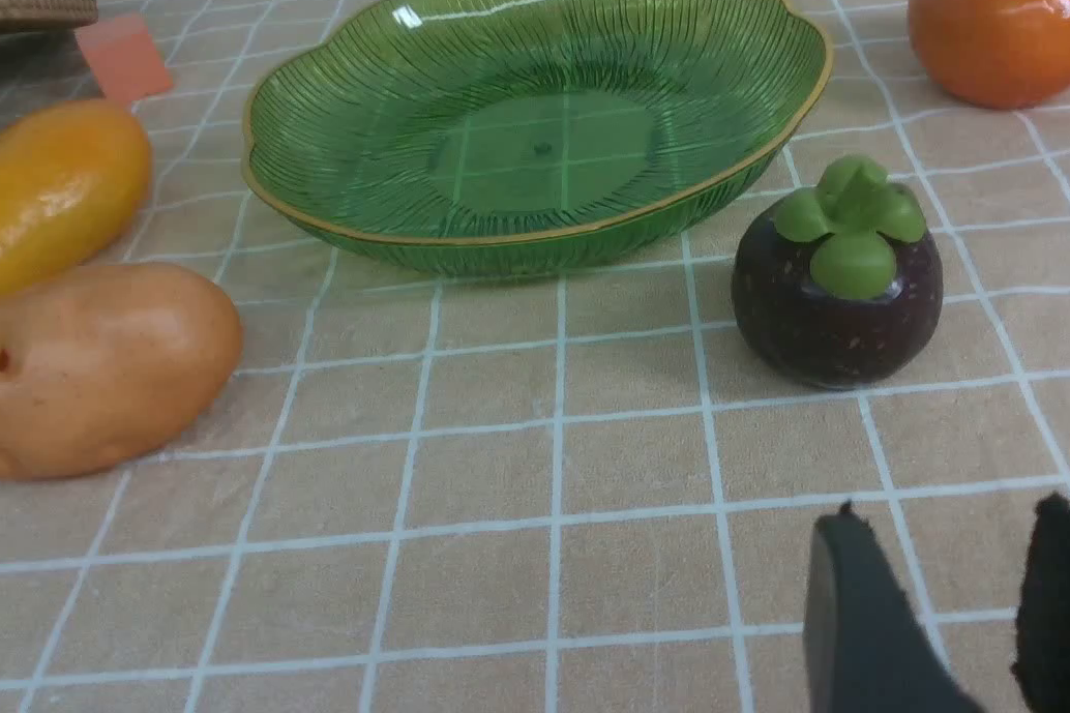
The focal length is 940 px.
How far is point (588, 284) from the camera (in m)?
0.354
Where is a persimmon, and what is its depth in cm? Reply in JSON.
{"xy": [1010, 26], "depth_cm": 36.5}
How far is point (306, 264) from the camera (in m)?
0.389
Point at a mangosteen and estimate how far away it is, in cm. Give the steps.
Pixel: (839, 269)
Edge pixels: (751, 346), (925, 224)
Size in pixels = sqrt((925 - 751)**2 + (346 - 224)**2) = 213 px
True size ~ 6.2 cm
Depth = focal length * true size / size in pixels = 940 * 6.2 / 213 = 27.4 cm
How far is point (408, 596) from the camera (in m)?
0.264
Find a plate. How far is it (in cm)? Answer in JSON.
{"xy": [532, 114], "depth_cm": 45.4}
